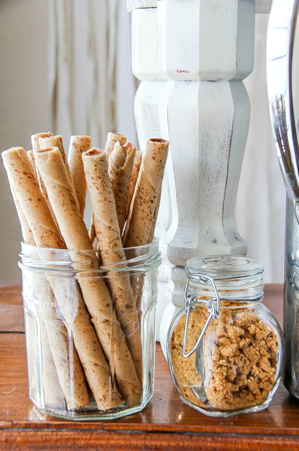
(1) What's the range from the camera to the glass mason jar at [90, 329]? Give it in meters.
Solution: 0.381 meters
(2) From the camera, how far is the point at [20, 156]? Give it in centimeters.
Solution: 37.8 centimeters
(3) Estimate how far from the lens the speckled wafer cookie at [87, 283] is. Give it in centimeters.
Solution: 37.3 centimeters
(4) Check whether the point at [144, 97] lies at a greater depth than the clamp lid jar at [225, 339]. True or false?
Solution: True
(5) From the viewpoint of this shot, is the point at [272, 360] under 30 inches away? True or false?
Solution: True
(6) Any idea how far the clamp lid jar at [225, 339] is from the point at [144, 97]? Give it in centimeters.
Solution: 19.5 centimeters
